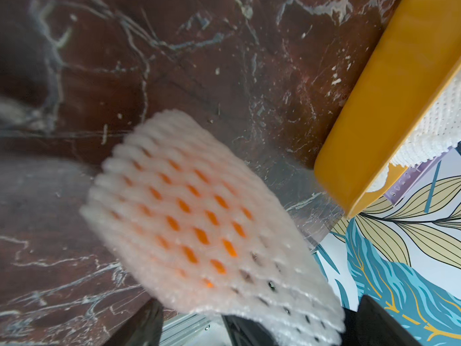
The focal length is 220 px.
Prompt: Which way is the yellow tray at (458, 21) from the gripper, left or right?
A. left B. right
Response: B. right

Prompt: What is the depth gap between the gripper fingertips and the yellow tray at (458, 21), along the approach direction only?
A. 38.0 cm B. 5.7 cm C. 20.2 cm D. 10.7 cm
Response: D. 10.7 cm

